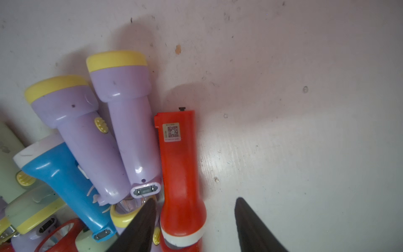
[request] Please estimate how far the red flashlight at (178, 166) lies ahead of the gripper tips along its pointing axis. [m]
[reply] It's 0.04 m.
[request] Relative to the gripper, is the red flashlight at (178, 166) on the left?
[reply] yes
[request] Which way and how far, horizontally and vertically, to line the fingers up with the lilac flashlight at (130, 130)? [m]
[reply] 0.06 m left and 0.03 m up should do it.
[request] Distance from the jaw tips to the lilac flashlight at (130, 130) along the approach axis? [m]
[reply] 0.04 m or so.
